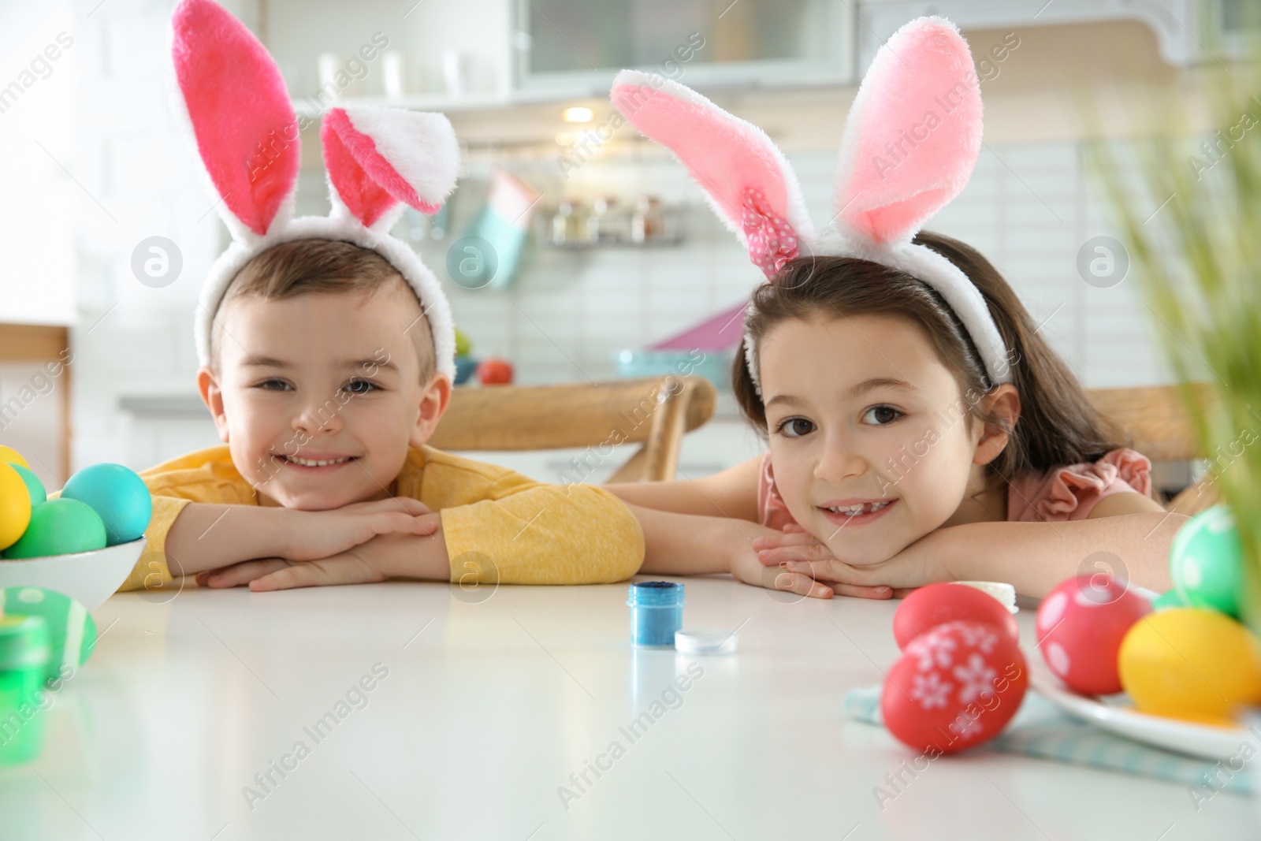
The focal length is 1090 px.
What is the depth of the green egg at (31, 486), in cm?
72.9
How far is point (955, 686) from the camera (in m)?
0.457
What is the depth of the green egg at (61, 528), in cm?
68.3
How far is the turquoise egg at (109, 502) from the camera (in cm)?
75.2
